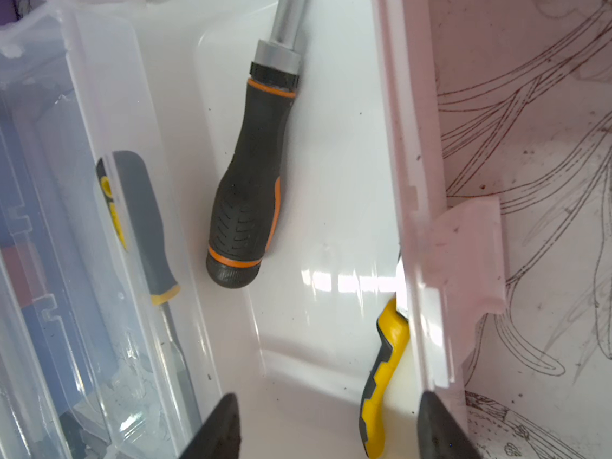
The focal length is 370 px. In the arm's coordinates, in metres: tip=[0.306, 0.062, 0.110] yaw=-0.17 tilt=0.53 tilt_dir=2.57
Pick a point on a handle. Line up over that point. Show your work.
Handle: at (392, 325)
Where the gripper would land: (428, 266)
Error right in the picture: about -0.010 m
Error up in the picture: about -0.024 m
Picture right, in the arm's axes = (cos(yaw), sin(yaw)) = (cos(-0.17), sin(-0.17)) = (0.986, -0.169)
Picture up, in the arm's axes = (-sin(yaw), cos(yaw)) = (0.169, 0.986)
Move = error right * picture right + error up * picture up = -0.010 * (0.986, -0.169) + (-0.024) * (0.169, 0.986) = (-0.014, -0.022) m
Target = tip + move = (0.306, 0.062) + (-0.014, -0.022) = (0.292, 0.040) m
Length of the move = sqrt((-0.014)^2 + (-0.022)^2) = 0.026 m
Lined up already (within 0.02 m)? 0.026 >= 0.02, so no
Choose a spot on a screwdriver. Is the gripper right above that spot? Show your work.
Screwdriver: at (247, 199)
Where the gripper would land: (428, 266)
Error right in the picture: about -0.084 m
Error up in the picture: about 0.029 m
Picture right, in the arm's axes = (cos(yaw), sin(yaw)) = (cos(-0.17), sin(-0.17)) = (0.986, -0.169)
Picture up, in the arm's axes = (-sin(yaw), cos(yaw)) = (0.169, 0.986)
Move = error right * picture right + error up * picture up = -0.084 * (0.986, -0.169) + 0.029 * (0.169, 0.986) = (-0.078, 0.043) m
Target = tip + move = (0.306, 0.062) + (-0.078, 0.043) = (0.228, 0.105) m
Length of the move = sqrt((-0.078)^2 + 0.043^2) = 0.089 m
Lined up (within 0.02 m)? 0.089 >= 0.02, so no
